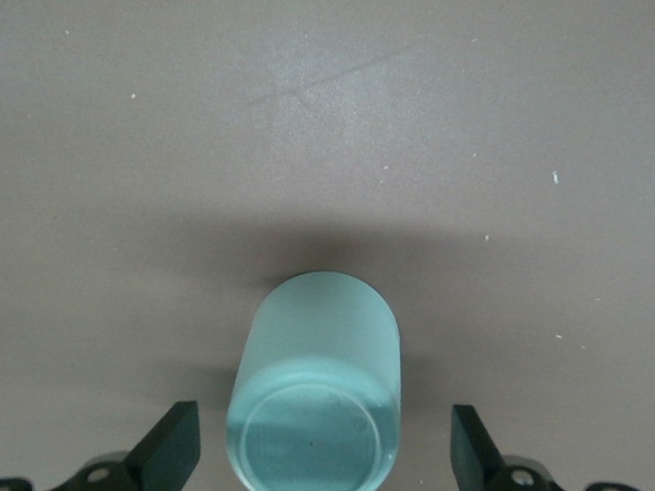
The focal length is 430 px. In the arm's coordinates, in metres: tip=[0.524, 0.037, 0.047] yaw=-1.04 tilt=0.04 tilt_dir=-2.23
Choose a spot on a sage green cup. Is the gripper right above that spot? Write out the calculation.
Sage green cup: pixel (316, 402)
Spot straight below the gripper: (329, 414)
Offset right in the image ≈ -0.002 m
Offset up in the image ≈ 0.022 m
Image right, in the arm's axes = (cos(yaw), sin(yaw)) = (cos(-1.04), sin(-1.04)) = (0.506, -0.862)
Image up, in the arm's axes = (-sin(yaw), cos(yaw)) = (0.862, 0.506)
Move = offset right × image right + offset up × image up = -0.002 × (0.506, -0.862) + 0.022 × (0.862, 0.506) = (0.018, 0.013) m
New position = tip + move = (0.524, 0.037) + (0.018, 0.013) = (0.542, 0.050) m
Distance to move = √(0.018² + 0.013²) = 0.022 m
Lined up (within 0.02 m)? 0.022 ≥ 0.02, so no
